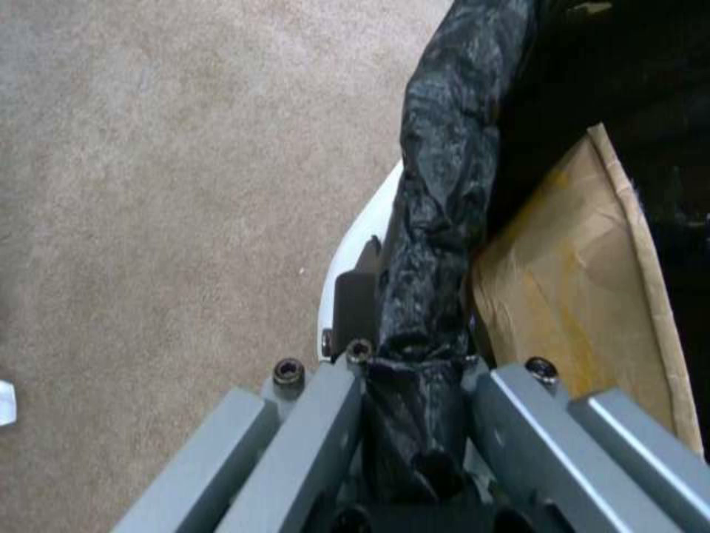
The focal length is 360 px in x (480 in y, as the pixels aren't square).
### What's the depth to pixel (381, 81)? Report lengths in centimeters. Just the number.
64

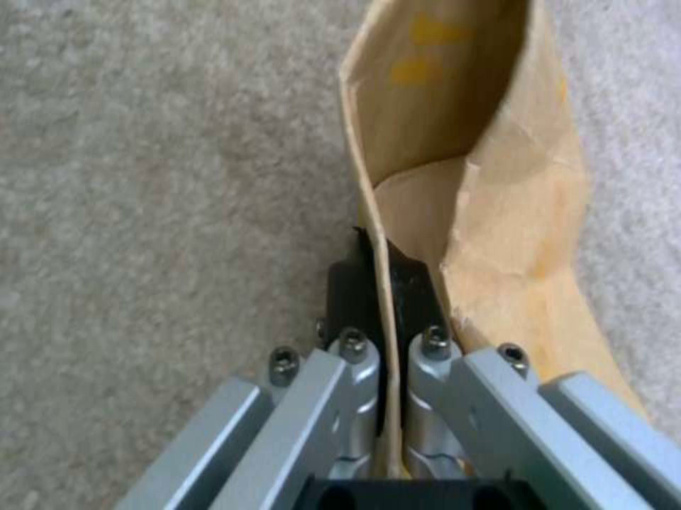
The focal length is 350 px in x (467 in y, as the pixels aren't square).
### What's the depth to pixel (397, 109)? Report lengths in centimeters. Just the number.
14

